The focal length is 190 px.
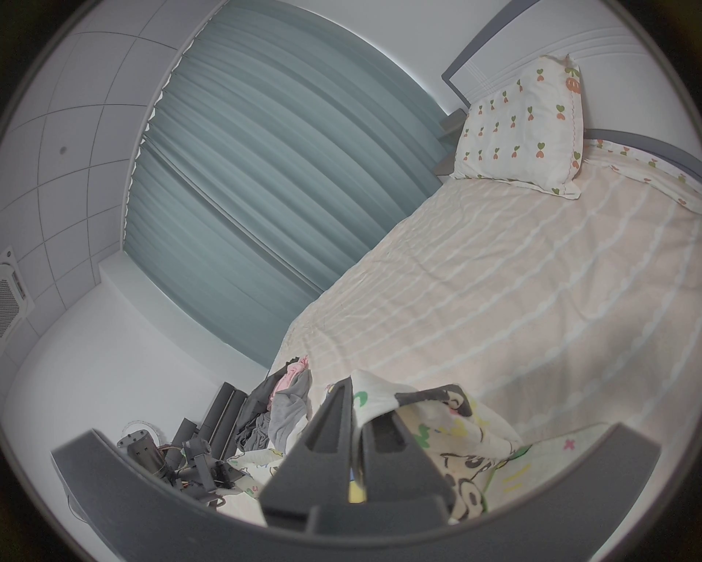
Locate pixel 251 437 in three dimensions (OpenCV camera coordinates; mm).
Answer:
(-408, 637, 581)

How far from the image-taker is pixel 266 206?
135.4cm

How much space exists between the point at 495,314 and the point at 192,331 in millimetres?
2906

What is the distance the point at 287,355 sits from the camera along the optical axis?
3.598 ft

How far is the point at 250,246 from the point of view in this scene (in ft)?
4.99

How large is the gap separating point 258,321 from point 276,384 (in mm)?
1470

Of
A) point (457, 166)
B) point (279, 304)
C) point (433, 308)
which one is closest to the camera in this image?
point (433, 308)

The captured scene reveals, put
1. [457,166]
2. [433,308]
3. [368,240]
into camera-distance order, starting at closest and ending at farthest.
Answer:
1. [433,308]
2. [457,166]
3. [368,240]

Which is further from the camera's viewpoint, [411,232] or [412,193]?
[412,193]

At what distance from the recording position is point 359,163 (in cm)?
118.2

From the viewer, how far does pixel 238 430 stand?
0.65 meters

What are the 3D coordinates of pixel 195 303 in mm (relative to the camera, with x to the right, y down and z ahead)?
(-1926, 279, 1931)

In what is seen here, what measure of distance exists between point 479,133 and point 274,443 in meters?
1.32

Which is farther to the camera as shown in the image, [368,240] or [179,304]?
[179,304]

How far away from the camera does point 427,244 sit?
0.67 meters

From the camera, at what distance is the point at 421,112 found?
3.201 ft

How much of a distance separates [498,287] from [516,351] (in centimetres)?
14.7

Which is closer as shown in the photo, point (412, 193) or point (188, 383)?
point (412, 193)

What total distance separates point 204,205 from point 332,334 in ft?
5.24

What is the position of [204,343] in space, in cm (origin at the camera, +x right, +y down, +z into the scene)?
(-188.7, 80.0, 200.0)

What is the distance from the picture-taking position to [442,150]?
3.625ft

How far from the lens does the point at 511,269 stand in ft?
1.04

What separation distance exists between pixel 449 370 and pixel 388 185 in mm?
1271
